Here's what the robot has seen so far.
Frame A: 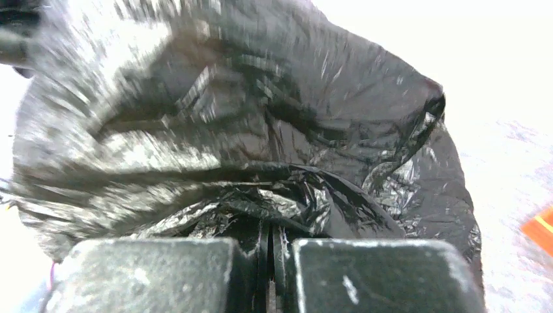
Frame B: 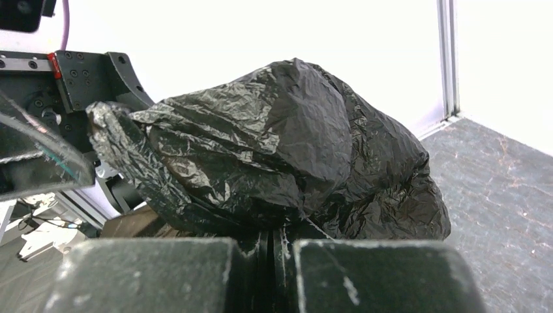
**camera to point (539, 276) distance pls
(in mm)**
446

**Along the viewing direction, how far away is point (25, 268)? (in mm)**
2238

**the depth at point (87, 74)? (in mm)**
238

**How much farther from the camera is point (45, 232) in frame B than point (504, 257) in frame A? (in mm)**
242

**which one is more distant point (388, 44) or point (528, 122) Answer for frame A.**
point (388, 44)

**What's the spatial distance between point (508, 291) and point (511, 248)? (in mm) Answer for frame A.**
69

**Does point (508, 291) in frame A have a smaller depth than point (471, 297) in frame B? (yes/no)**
No.

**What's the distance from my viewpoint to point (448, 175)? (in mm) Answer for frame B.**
654

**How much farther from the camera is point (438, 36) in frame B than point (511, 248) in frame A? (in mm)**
269

